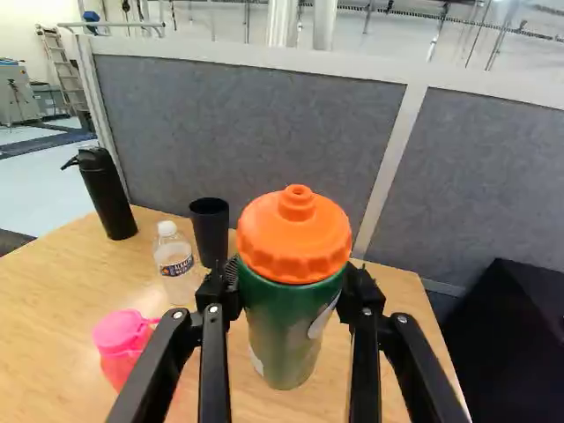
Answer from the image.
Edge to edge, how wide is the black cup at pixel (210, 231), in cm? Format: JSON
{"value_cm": 7.2}
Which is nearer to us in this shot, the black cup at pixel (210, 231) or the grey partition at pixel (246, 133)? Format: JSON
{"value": "black cup"}
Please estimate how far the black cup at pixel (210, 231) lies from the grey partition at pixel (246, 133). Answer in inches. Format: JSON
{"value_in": 11.1}
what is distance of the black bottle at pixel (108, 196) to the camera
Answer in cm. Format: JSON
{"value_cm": 53.2}
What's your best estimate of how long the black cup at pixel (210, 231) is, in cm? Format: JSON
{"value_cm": 17.7}
